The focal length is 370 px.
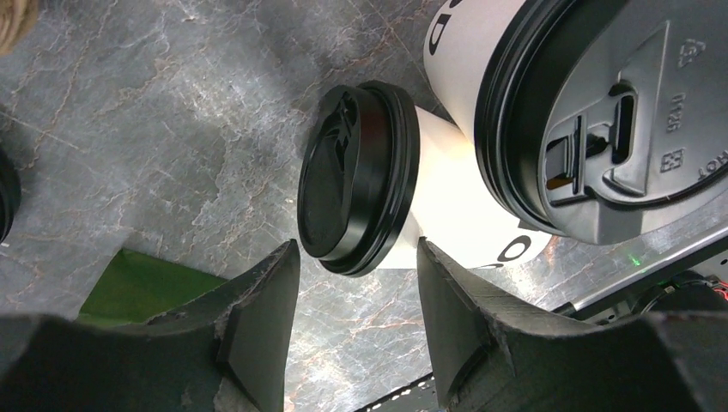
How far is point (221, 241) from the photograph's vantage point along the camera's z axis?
23.6 centimetres

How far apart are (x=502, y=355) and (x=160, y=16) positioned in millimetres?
193

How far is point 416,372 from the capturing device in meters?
0.342

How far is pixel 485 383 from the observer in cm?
6.9

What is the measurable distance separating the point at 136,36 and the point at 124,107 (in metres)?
0.036

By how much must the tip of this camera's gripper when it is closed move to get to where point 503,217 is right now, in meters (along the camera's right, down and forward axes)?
(0.065, -0.012, 0.017)

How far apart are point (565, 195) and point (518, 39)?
44mm

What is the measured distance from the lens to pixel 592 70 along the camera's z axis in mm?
87

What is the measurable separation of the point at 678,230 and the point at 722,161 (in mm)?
240

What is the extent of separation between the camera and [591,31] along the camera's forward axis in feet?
0.275

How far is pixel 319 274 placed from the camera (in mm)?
262

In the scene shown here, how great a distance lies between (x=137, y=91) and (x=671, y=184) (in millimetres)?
223

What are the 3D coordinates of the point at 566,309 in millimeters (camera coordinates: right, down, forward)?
(180, 90, 325)

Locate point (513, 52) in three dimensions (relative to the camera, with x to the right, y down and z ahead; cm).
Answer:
(3.9, -4.0, 9.5)

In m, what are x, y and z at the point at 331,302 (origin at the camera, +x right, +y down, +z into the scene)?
(-0.023, 0.071, 0.278)

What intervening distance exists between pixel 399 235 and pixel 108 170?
164 millimetres

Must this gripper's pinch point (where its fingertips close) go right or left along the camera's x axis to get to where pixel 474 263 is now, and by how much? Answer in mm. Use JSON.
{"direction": "right", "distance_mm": 56}

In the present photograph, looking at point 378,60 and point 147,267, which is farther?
point 147,267

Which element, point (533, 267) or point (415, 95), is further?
point (533, 267)

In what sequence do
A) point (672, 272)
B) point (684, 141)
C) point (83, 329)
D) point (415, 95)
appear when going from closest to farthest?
point (83, 329)
point (684, 141)
point (415, 95)
point (672, 272)

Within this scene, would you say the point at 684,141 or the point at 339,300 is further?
the point at 339,300

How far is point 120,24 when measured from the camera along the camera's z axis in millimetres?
167

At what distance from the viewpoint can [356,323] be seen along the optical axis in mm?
295

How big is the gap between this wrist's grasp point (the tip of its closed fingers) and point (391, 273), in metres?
0.129

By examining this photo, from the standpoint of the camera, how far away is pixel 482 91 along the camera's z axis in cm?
10.6

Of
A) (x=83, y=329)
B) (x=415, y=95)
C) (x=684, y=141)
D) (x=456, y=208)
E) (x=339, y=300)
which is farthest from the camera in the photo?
(x=339, y=300)

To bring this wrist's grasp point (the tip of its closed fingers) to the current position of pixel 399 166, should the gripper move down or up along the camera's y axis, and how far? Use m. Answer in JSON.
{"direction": "up", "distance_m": 0.032}
